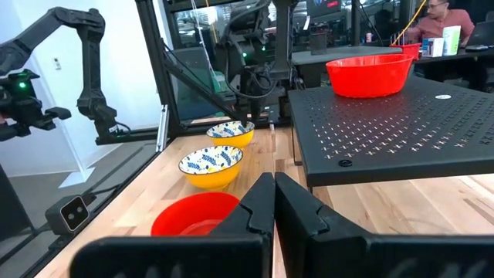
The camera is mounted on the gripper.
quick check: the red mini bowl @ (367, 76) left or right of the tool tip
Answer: Right, no doubt.
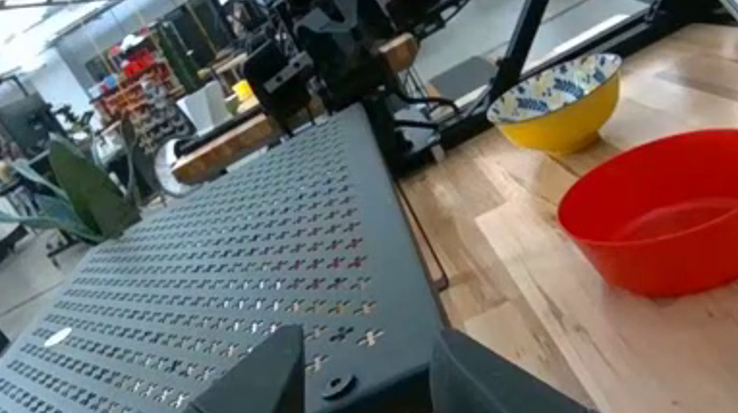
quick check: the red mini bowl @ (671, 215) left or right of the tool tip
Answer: Right, no doubt.
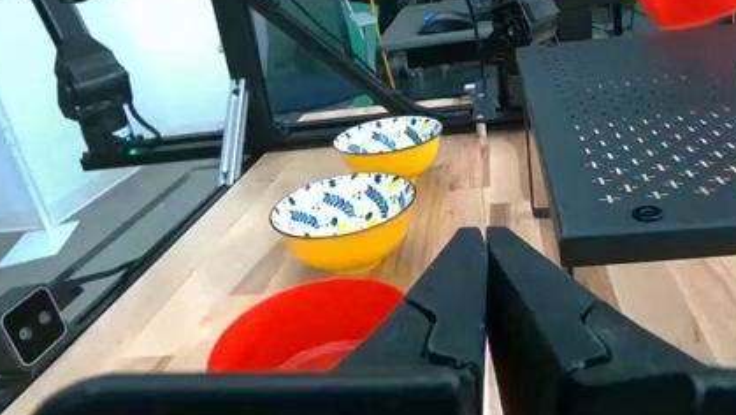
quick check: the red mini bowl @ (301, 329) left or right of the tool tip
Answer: Left, no doubt.
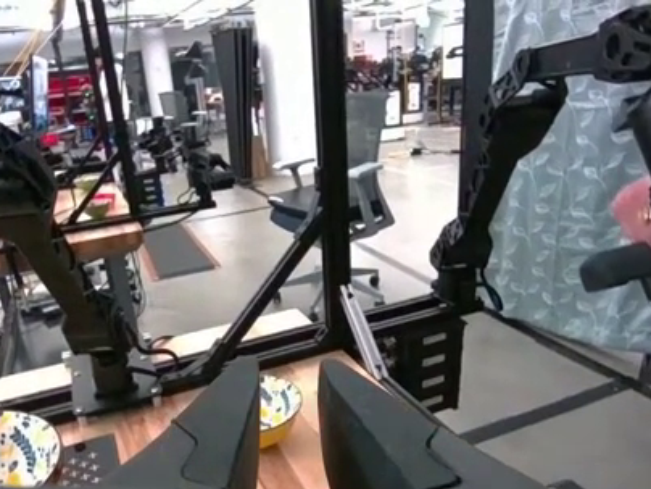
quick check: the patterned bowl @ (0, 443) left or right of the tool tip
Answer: Left, no doubt.
